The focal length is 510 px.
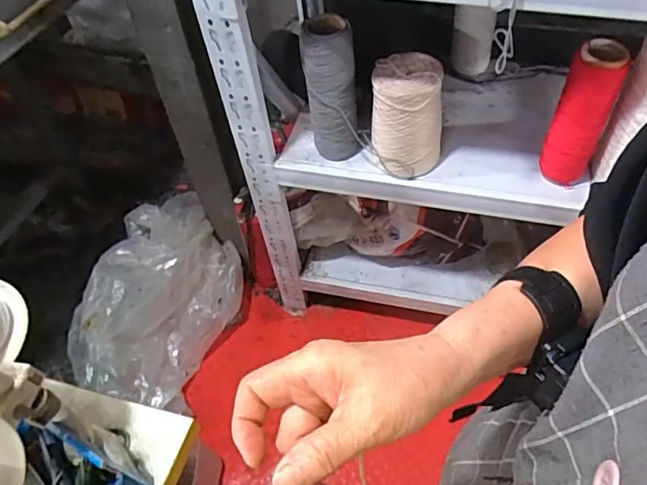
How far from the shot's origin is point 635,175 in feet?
1.03

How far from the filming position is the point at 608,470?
9.40 inches

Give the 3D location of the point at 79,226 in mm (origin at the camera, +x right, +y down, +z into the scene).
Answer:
(-735, -47, 1636)

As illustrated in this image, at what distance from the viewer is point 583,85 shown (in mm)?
834

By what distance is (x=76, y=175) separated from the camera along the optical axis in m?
1.81

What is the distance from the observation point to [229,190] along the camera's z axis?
142.2 cm

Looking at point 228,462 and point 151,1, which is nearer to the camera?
point 151,1

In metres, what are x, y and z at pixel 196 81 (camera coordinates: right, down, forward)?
(-0.280, -0.361, 1.182)

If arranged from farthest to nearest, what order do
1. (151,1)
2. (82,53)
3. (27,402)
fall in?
1. (82,53)
2. (151,1)
3. (27,402)

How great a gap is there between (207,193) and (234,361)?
0.48 meters

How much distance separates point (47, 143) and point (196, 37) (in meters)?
1.03

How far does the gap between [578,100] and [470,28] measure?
1.358 feet

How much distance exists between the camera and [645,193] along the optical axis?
0.29m

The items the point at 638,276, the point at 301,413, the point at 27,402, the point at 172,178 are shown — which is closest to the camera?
the point at 638,276

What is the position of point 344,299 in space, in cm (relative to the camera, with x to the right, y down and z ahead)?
(6.7, 17.5, 154.6)

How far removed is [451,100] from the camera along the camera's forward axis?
1210 millimetres

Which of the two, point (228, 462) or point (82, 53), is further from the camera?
point (82, 53)

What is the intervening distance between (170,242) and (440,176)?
724 mm

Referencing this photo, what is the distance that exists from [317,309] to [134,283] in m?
0.52

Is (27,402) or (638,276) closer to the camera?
(638,276)

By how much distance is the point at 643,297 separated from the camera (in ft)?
0.78

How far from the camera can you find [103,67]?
1.77m

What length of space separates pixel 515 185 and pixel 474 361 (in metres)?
0.83
